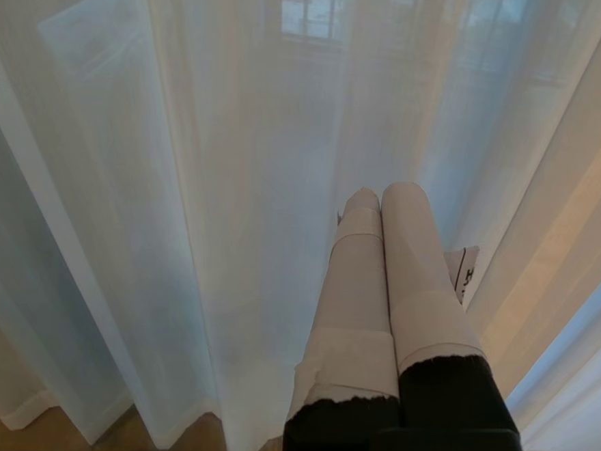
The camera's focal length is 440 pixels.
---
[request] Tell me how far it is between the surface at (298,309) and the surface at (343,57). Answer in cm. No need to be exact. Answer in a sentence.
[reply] As the crow flies, the surface at (298,309) to the surface at (343,57) is 37 cm.
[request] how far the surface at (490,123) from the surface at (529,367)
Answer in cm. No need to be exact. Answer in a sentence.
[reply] The 3D distance between the surface at (490,123) and the surface at (529,367) comes to 44 cm.
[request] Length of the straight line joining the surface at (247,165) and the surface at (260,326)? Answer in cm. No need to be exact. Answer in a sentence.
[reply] The surface at (247,165) and the surface at (260,326) sit about 29 cm from each other.
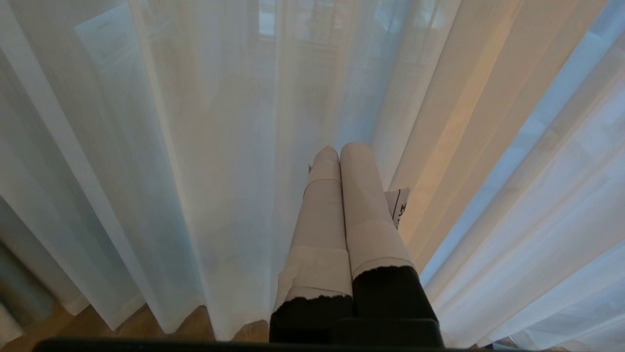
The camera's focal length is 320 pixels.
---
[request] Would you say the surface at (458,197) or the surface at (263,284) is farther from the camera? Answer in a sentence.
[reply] Of the surface at (458,197) and the surface at (263,284), the one with the larger depth is the surface at (263,284).
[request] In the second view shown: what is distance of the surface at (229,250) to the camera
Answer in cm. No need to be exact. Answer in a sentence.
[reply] In camera coordinates, the surface at (229,250) has a depth of 70 cm.
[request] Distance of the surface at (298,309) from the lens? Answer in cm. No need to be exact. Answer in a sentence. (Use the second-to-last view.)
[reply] Relative to the camera, the surface at (298,309) sits at a depth of 64 cm.
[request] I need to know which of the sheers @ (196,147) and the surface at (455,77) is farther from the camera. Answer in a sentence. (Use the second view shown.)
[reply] Between the surface at (455,77) and the sheers @ (196,147), the one that lies farther from the camera is the sheers @ (196,147).
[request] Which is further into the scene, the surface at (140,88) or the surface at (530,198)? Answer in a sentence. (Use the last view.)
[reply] Of the surface at (140,88) and the surface at (530,198), the one with the larger depth is the surface at (530,198).
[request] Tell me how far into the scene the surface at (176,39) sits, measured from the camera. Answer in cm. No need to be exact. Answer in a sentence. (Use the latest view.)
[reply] The distance between the camera and the surface at (176,39) comes out to 41 cm.
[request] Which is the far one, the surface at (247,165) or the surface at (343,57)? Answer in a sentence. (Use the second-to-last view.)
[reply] Checking the surface at (247,165) against the surface at (343,57), the farther from the camera turns out to be the surface at (247,165).
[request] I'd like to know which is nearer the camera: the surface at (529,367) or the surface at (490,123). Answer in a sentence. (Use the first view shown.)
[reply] Comparing how far the surface at (529,367) and the surface at (490,123) are from the camera, the nearer is the surface at (490,123).
